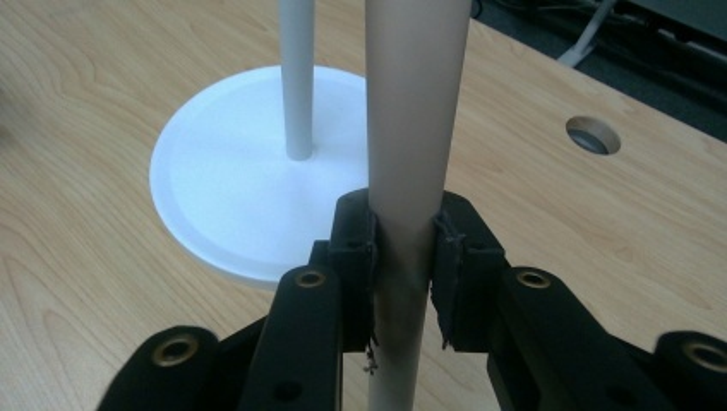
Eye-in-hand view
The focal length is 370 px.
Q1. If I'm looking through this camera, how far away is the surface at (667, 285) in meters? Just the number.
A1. 0.256

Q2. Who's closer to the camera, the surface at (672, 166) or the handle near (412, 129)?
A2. handle near (412, 129)

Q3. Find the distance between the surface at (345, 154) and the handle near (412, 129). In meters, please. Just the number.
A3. 0.216

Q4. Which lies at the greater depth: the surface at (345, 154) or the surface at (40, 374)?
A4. surface at (345, 154)

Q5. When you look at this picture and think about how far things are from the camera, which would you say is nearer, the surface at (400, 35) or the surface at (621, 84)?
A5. surface at (400, 35)

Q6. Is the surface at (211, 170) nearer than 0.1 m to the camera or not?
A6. no

